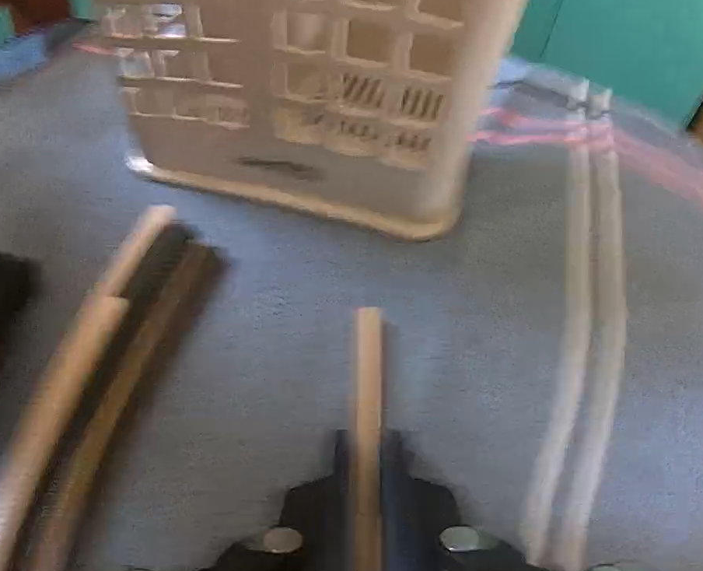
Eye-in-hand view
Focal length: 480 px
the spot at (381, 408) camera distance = 5.1 inches
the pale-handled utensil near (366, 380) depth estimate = 5.3 inches
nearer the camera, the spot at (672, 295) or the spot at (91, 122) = The spot at (672, 295)
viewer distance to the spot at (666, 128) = 8.3 inches
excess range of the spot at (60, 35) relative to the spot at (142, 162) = 1.8 inches
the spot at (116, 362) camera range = 5.1 inches
